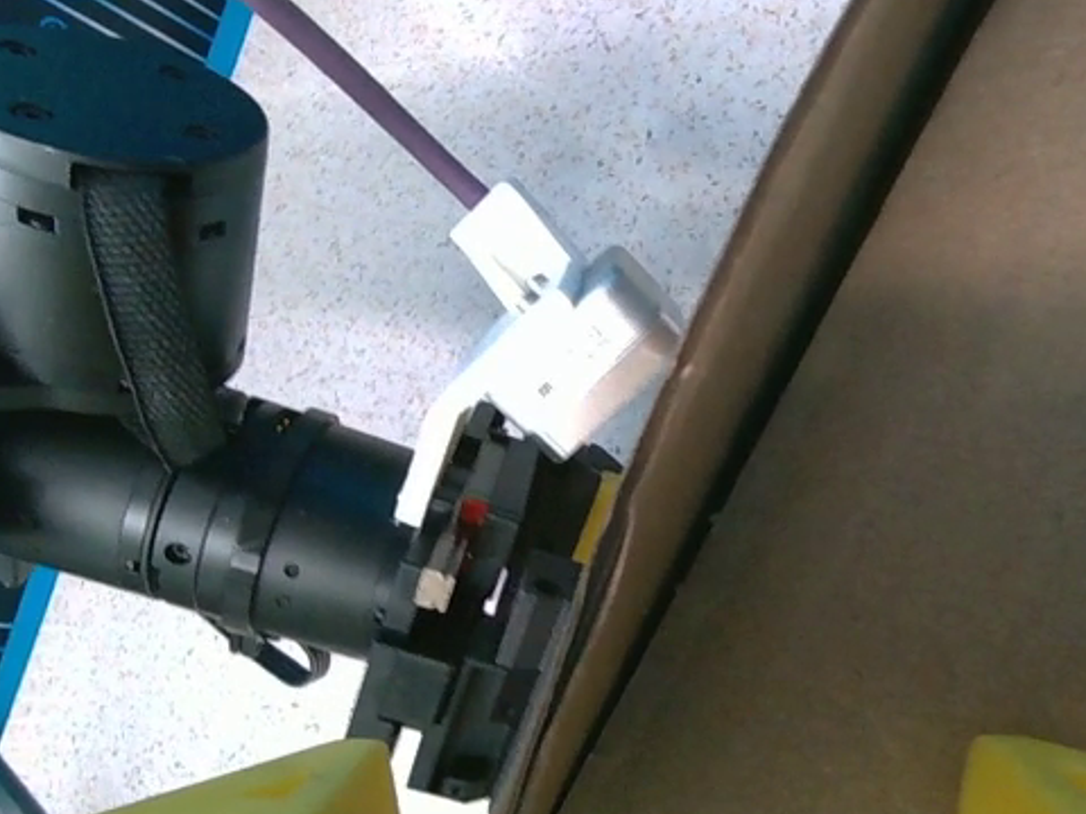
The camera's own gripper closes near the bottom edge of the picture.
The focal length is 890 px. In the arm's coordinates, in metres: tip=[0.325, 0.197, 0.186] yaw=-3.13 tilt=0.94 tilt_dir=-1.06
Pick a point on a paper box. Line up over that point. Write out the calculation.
Paper box: at (955, 491)
Spot straight below the gripper: (1051, 761)
Gap right in the picture ≈ 0.029 m (as if seen from straight overhead; perspective puts the point's pixel left of the landing spot)
Gap up in the picture ≈ 0.029 m
Picture right, in the arm's axes = (cos(yaw), sin(yaw)) = (cos(-3.13), sin(-3.13)) = (-1.000, -0.012)
Picture up, in the arm's axes = (-sin(yaw), cos(yaw)) = (0.012, -1.000)
Move = gap right × picture right + gap up × picture up = 0.029 × (-1.000, -0.012) + 0.029 × (0.012, -1.000) = (-0.029, -0.029) m
Goal = tip + move = (0.325, 0.197) + (-0.029, -0.029) = (0.296, 0.168) m
Distance to move = √((-0.029)² + (-0.029)²) = 0.041 m
Already lined up (within 0.02 m)? 0.041 ≥ 0.02, so no
